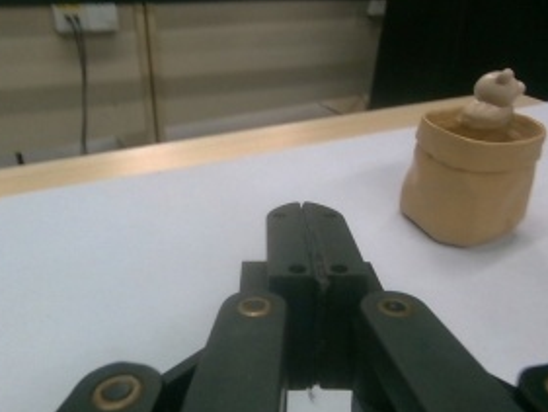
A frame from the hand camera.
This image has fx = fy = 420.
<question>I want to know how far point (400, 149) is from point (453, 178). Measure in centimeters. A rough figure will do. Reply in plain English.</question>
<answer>Measured in 3D, the distance from point (400, 149) to point (453, 178) is 16 cm.</answer>
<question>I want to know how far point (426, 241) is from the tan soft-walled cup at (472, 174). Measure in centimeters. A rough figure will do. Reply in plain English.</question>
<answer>Measured in 3D, the distance from point (426, 241) to the tan soft-walled cup at (472, 174) is 6 cm.</answer>
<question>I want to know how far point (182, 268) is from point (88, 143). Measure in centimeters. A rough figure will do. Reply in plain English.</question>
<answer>Measured in 3D, the distance from point (182, 268) to point (88, 143) is 133 cm.</answer>
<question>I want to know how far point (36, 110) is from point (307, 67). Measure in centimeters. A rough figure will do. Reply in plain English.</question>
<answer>Measured in 3D, the distance from point (36, 110) to point (307, 67) is 97 cm.</answer>
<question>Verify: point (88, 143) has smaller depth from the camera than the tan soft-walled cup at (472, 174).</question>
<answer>no</answer>
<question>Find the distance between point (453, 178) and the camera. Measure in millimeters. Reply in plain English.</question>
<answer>The camera sees point (453, 178) at a depth of 266 mm.</answer>
